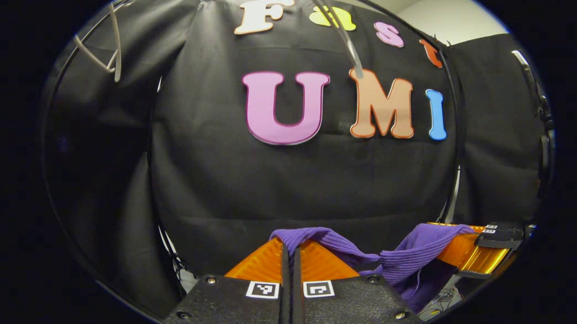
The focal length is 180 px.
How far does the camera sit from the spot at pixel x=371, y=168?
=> The camera is 0.585 m from the spot at pixel x=371, y=168.
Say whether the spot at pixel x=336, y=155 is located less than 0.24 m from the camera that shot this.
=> nope
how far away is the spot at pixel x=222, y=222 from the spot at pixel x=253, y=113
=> It's about 0.413 m.
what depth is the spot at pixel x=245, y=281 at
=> The depth is 0.067 m.
